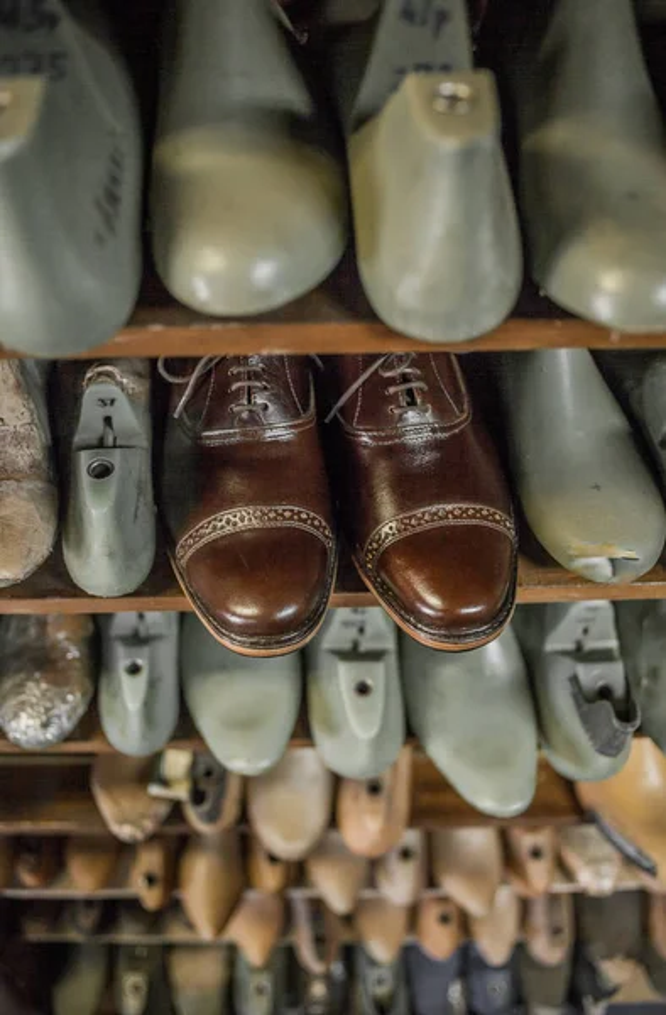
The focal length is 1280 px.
(1) Before I do anything, I need to know how wide the brown leather shoe @ (251, 501) is. Use centimetres. Reply in plain English.
Solution: Somewhere near 10.5 cm.
(2) distance camera the brown leather shoe @ (251, 501)
Use centimetres. Reply in plain English.
Solution: That's 82.5 cm.
(3) Can you tell how far the grey plastic shoe last @ (110, 479) is from the camera? Use centimetres. Reply in plain English.
Solution: Looks like 80.6 cm.
